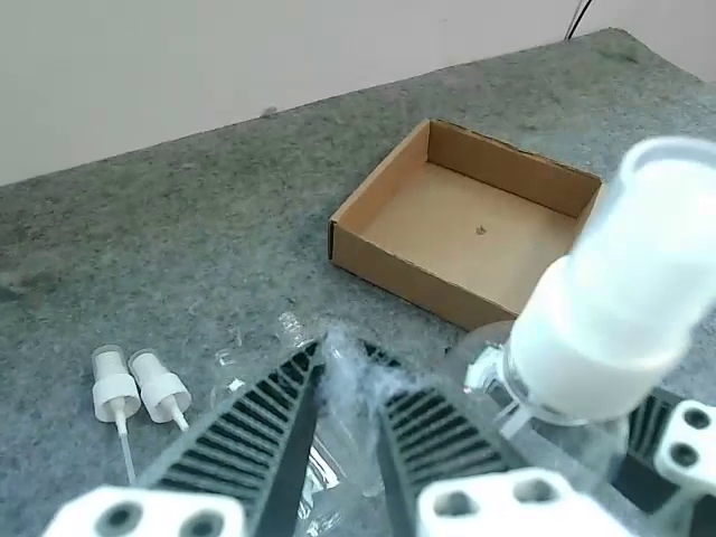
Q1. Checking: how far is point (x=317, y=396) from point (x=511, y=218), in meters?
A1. 0.320 m

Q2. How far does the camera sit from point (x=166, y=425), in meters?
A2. Looks like 0.283 m.

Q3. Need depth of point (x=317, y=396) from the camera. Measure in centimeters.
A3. Close to 11.0 cm.

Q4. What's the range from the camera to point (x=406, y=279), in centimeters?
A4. That's 32.2 cm.

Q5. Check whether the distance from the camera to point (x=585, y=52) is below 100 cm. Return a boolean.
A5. True

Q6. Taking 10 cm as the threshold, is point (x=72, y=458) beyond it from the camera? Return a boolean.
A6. True

